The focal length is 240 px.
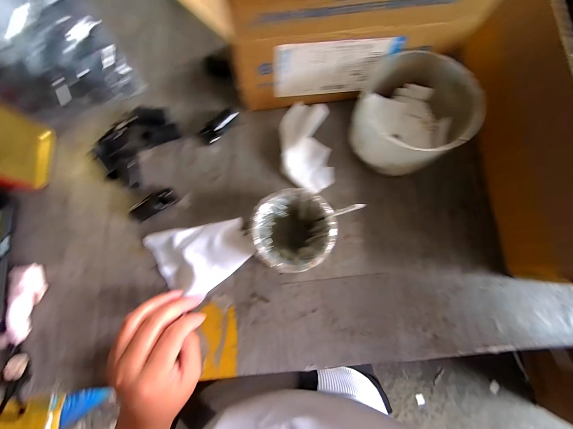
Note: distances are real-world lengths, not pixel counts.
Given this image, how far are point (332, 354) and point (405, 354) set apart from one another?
0.08m

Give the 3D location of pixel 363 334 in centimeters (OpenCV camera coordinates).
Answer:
(8.7, 13.5, 27.3)

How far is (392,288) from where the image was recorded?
0.929ft

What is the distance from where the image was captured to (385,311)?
0.914 feet

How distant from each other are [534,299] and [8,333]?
58.0 cm

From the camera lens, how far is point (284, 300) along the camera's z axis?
282 mm

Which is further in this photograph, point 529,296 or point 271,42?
point 529,296

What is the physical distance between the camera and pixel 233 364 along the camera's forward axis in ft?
0.87

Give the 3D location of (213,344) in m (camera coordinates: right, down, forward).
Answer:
(-0.082, 0.146, 0.271)

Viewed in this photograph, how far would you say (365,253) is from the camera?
0.29 meters

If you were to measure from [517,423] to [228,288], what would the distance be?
127.0 centimetres

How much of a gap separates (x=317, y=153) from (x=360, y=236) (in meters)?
0.12

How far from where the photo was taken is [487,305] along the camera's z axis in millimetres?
276

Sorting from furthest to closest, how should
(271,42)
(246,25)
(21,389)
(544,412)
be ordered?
(544,412) → (21,389) → (271,42) → (246,25)

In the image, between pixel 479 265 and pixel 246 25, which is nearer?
pixel 246 25

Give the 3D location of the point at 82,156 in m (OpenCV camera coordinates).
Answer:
(-0.264, -0.076, 0.313)

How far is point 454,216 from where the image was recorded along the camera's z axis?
0.30m

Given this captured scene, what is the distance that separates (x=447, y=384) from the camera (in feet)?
2.99

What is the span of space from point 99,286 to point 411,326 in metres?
0.36

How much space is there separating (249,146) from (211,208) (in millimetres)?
95

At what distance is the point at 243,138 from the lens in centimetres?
31.8

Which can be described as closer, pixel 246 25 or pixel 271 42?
pixel 246 25

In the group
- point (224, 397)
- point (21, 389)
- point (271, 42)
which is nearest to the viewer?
point (271, 42)
